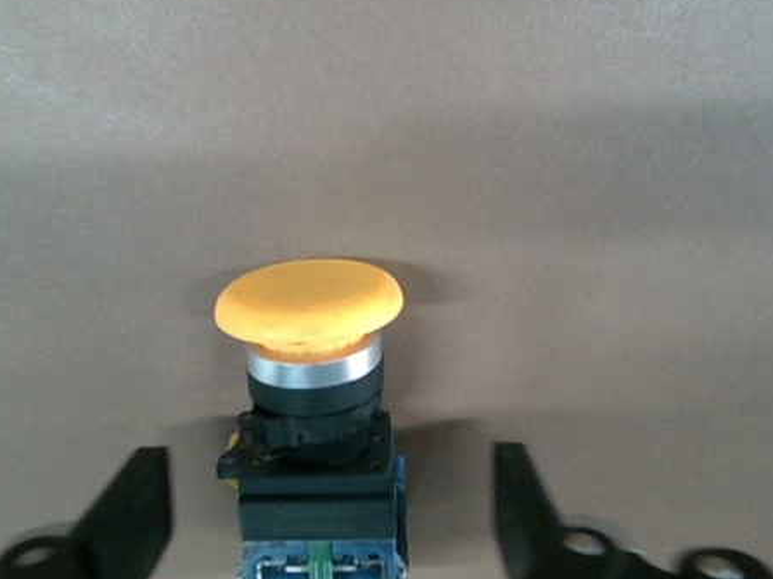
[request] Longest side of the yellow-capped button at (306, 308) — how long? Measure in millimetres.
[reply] 38 mm
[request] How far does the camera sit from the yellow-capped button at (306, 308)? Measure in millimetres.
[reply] 136 mm
